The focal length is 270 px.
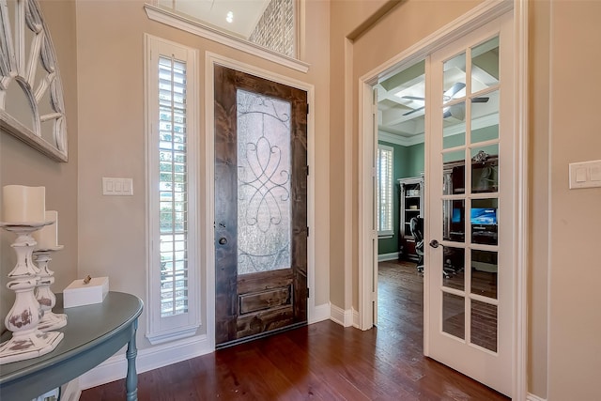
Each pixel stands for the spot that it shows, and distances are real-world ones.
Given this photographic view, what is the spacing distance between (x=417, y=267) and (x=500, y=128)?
3.83 metres

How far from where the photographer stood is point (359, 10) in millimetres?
2473

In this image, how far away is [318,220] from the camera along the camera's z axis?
2.76 metres

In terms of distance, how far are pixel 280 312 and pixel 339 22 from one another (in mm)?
2937

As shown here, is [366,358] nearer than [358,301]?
Yes

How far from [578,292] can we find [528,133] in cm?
83

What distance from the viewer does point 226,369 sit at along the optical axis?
192cm

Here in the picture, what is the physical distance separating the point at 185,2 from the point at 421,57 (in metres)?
2.22

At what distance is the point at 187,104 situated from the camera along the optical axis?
2.05 m

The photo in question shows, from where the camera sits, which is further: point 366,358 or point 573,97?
point 366,358

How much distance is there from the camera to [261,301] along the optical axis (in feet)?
7.86

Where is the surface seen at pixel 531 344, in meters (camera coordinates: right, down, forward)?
(1.28, 0.80, 1.48)

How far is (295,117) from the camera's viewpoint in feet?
8.48

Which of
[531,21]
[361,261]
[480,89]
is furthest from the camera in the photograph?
[361,261]

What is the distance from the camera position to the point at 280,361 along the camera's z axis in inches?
80.2

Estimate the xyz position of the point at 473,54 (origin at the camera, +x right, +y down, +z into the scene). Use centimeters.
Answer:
(117, -98, 180)

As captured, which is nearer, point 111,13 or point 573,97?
point 573,97

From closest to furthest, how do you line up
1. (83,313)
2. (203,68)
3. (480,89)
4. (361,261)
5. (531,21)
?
(83,313)
(531,21)
(480,89)
(203,68)
(361,261)

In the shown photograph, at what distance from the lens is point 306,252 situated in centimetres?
265

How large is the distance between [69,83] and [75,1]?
0.59 m

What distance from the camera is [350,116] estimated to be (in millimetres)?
2635

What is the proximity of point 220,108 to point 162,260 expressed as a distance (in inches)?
50.0

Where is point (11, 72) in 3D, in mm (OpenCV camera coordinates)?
(-997, -441, 922)
